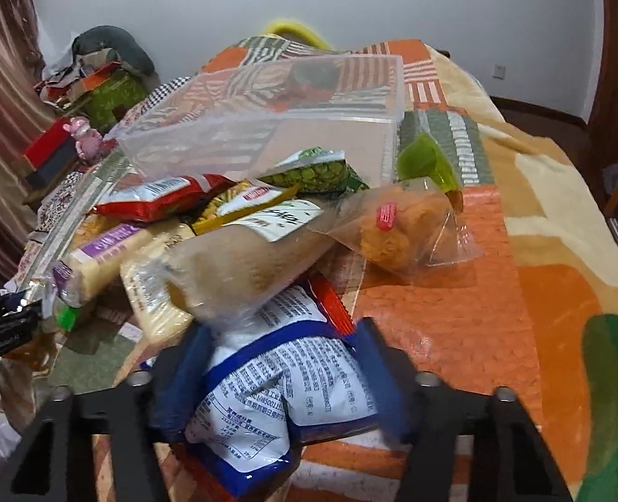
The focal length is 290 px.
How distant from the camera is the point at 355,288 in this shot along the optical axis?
158mm

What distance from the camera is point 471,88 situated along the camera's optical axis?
1.402ft

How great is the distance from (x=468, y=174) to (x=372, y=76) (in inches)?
5.68

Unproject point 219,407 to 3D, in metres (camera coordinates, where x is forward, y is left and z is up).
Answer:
(0.079, 0.028, -0.050)

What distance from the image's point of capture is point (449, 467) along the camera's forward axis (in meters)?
0.042

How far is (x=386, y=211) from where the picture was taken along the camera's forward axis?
14.3cm

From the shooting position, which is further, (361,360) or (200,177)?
(200,177)

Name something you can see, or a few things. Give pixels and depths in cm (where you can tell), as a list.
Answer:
- red bag (160, 197): 16.8 cm
- green pea bag (313, 174): 16.2 cm
- clear plastic bin (270, 118)
- purple-labelled roll (104, 254): 14.3 cm
- tan roll bag (242, 257): 10.7 cm

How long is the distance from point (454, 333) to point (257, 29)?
1.700 m

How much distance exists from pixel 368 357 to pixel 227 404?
0.049 metres

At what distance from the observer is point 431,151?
0.177m

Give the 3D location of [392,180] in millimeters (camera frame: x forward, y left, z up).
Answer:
(191, -59, 50)

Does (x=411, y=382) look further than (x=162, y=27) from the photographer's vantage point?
No

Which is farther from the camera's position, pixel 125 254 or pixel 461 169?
pixel 461 169

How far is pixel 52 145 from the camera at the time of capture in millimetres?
740

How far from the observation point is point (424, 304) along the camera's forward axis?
14.1cm

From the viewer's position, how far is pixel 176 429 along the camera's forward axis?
0.058 m
